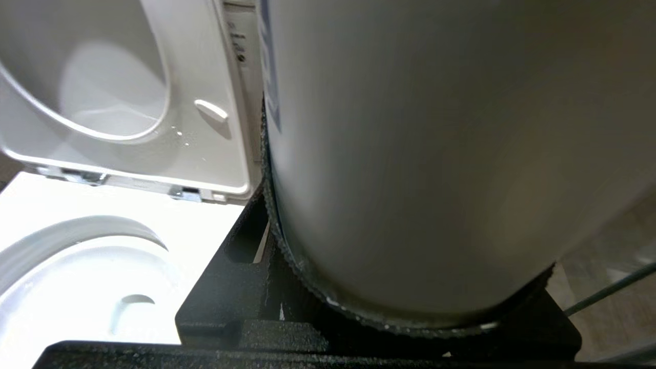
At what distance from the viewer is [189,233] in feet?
1.718

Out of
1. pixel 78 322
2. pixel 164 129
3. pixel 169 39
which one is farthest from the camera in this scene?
pixel 78 322

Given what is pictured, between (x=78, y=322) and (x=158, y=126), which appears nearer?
(x=158, y=126)

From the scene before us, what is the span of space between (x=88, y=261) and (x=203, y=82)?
16.29 inches

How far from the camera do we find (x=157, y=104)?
47.5cm

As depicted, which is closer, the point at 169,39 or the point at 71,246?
the point at 169,39

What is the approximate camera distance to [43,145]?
0.514 meters

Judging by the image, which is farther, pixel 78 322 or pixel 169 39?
pixel 78 322

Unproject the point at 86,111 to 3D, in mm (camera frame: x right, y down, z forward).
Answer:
(-368, -111, 498)

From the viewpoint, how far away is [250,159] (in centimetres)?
49.6

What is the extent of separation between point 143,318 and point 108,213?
228mm

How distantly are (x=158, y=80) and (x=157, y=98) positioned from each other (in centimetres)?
3.1

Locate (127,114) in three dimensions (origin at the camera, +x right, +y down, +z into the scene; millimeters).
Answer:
(-302, -105, 494)

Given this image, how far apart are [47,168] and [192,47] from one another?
1.255 ft

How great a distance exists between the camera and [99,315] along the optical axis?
0.601 m

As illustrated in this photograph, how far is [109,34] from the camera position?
421mm

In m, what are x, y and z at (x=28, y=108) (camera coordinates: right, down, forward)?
(-0.424, -0.107, 0.463)

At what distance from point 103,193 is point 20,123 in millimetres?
148

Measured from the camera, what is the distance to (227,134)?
46.3cm

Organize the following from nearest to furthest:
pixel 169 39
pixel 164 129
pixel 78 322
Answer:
1. pixel 169 39
2. pixel 164 129
3. pixel 78 322

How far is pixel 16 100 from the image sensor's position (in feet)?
1.499

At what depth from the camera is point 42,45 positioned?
1.433 feet

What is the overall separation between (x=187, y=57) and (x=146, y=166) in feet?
0.717
